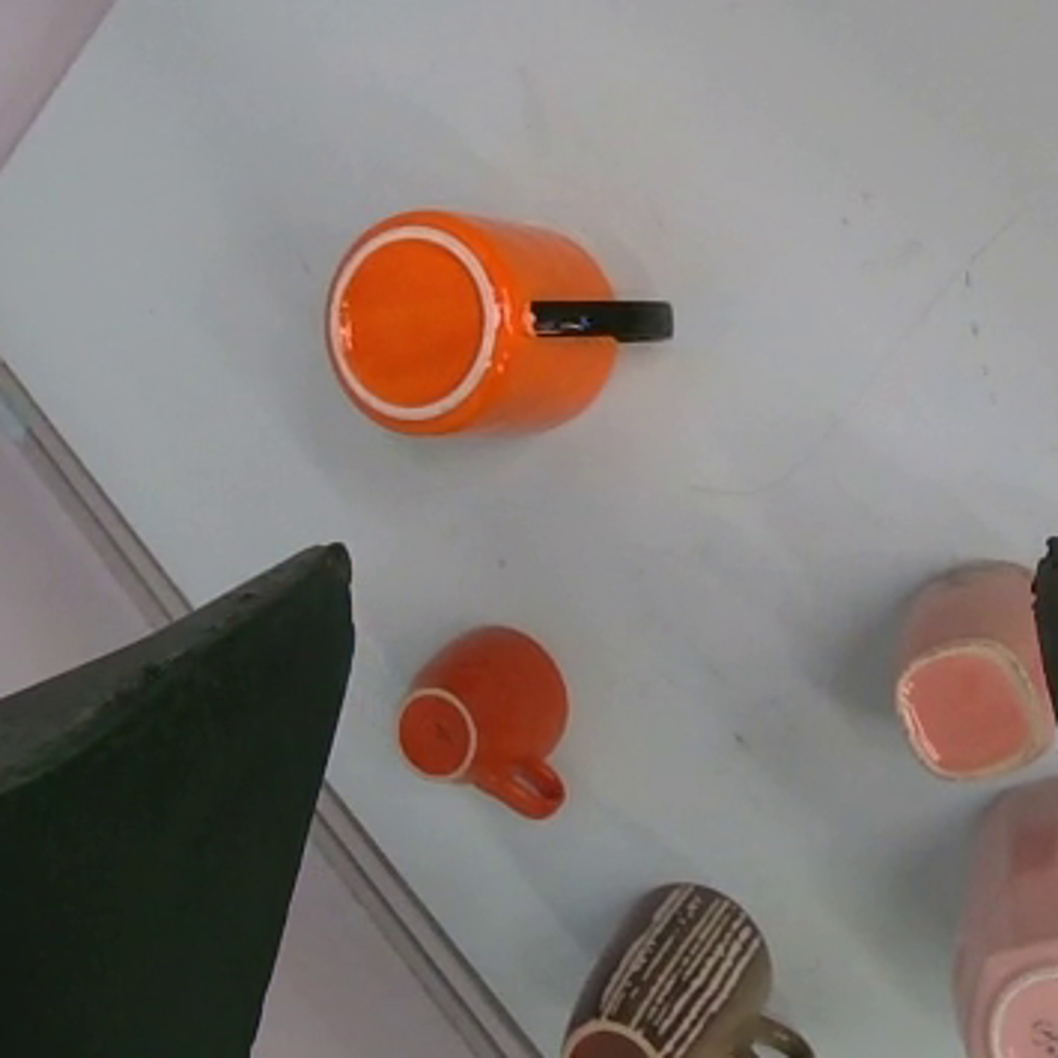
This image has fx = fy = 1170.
Query: For an arm entering from the right edge of the camera's view, which of the pink cup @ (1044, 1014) or the brown striped mug @ (669, 1014) is first in line?
Result: the pink cup
Query: When the brown striped mug @ (669, 1014) is spotted before the orange mug @ (469, 323) during a straight side-to-side glance across the photo, toward which side, right or left, is the glance moving?
Result: left
Query: A vertical line starts at the photo's centre and slides sideways. To reach a side edge without ever crossing the pink cup, which way should it slide, right or left?
Result: left
